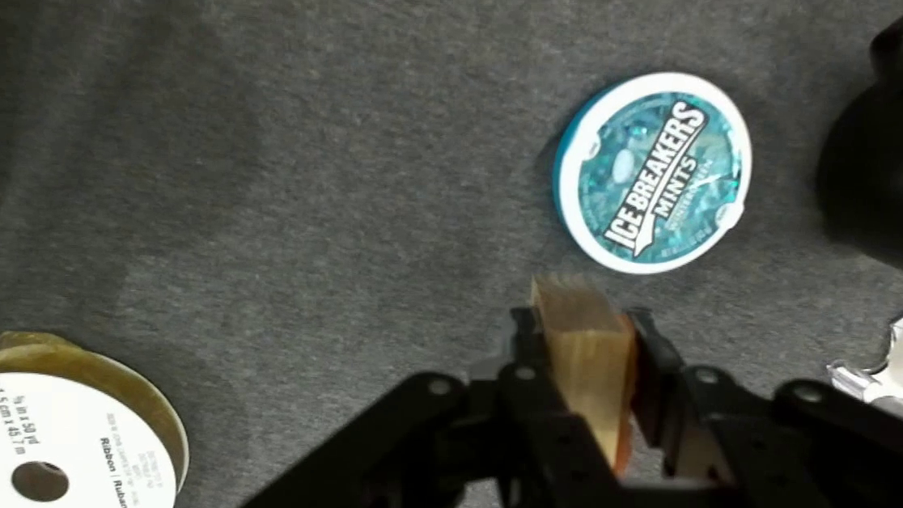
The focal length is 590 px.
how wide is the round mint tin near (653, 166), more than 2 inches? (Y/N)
Y
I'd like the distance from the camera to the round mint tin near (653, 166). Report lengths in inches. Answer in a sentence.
That's 8.9 inches.
